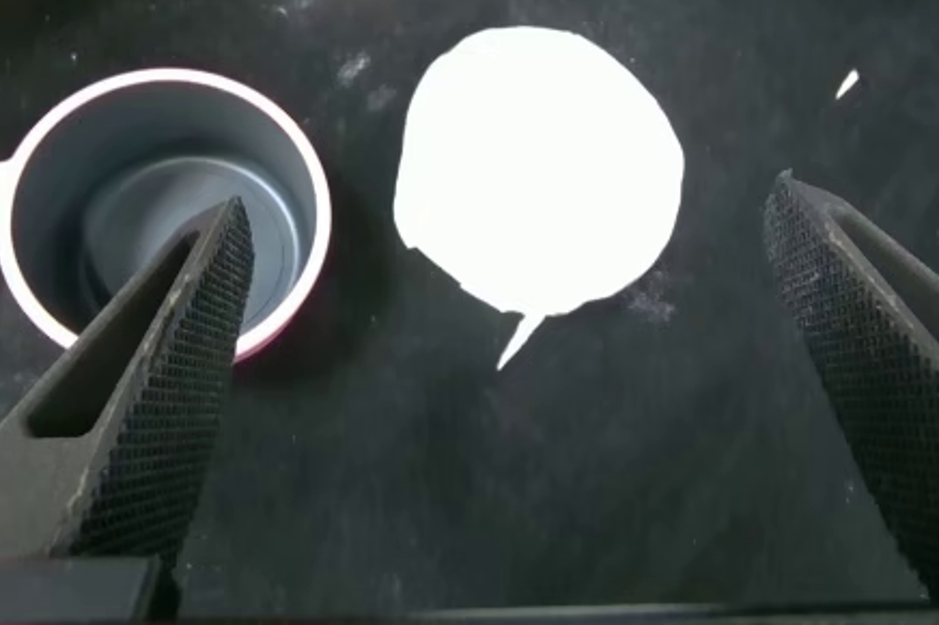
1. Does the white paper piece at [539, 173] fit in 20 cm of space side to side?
Yes
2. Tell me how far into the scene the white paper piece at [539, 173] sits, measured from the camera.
24.4 cm
